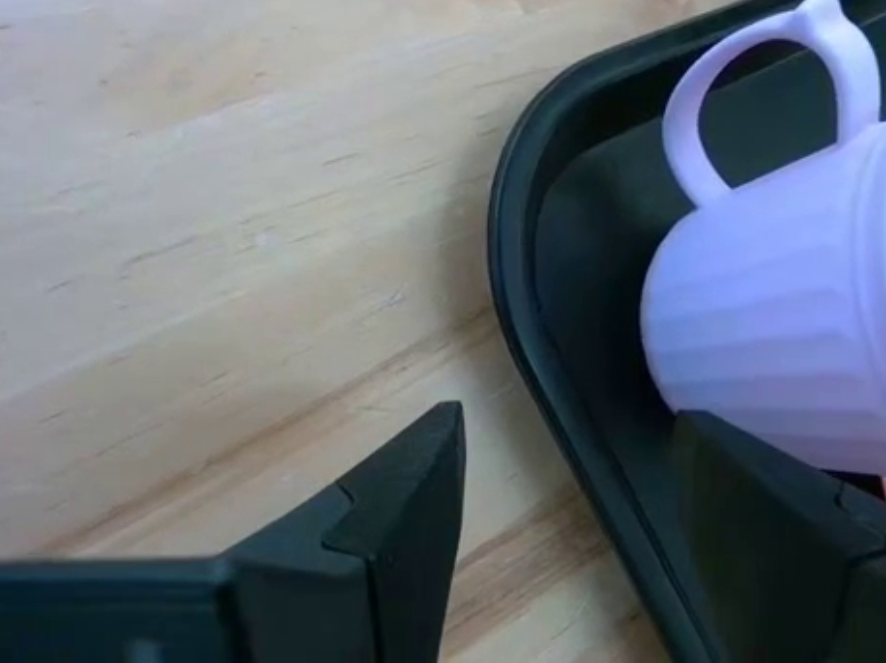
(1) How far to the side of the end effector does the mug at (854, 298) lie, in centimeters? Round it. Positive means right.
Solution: 5
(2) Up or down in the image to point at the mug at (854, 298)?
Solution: up
